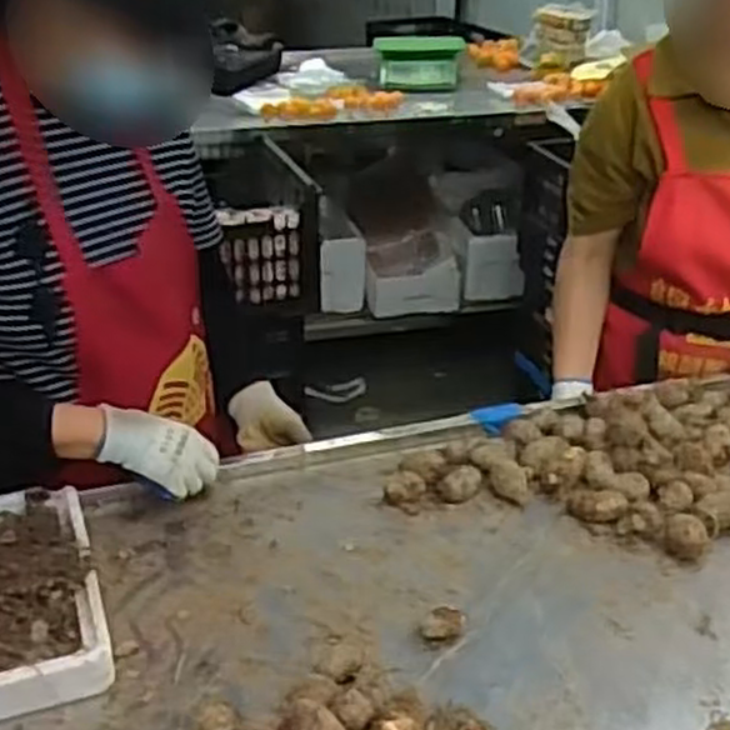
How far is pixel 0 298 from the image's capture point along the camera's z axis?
100.4 cm

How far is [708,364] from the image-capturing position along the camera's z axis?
4.552 ft

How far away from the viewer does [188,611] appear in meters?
0.972

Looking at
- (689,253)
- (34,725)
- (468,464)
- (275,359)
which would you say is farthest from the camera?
(275,359)

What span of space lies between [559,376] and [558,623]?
0.509m

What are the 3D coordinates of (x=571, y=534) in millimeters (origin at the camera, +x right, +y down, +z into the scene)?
(236, 194, 1087)

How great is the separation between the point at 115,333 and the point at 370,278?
195.0 centimetres

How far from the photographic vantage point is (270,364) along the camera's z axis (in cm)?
223.4

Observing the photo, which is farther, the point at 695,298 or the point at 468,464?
the point at 695,298

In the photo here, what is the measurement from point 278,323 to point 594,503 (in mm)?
1222

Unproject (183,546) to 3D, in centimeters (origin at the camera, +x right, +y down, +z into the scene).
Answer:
(-20.5, 20.5, 107.1)

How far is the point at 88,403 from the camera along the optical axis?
1066 millimetres

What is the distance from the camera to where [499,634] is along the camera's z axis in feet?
3.101

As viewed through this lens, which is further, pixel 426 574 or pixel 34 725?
pixel 426 574

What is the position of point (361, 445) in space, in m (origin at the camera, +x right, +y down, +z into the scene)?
(-0.004, 0.103, 1.219)

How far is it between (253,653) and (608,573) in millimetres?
396

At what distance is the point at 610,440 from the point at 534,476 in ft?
0.372

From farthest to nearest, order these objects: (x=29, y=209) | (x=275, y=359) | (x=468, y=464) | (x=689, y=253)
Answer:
(x=275, y=359)
(x=689, y=253)
(x=468, y=464)
(x=29, y=209)

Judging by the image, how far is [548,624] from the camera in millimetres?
959

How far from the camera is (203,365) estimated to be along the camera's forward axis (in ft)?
3.899

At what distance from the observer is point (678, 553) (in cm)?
104.7

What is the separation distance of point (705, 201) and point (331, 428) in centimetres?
176.9

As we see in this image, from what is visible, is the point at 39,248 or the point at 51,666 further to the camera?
the point at 39,248
